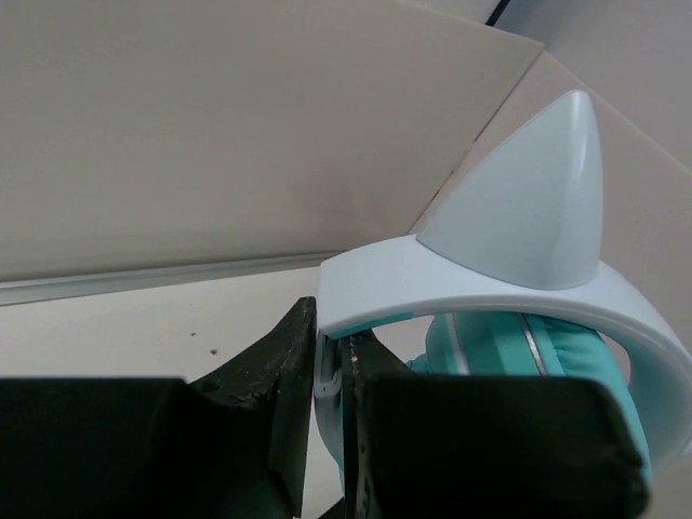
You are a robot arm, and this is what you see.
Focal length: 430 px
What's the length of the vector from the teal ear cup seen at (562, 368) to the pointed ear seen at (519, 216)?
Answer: ~43mm
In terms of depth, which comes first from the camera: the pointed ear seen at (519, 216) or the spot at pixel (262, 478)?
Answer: The spot at pixel (262, 478)
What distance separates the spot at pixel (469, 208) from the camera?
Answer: ~108mm
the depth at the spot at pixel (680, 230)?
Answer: ~623mm
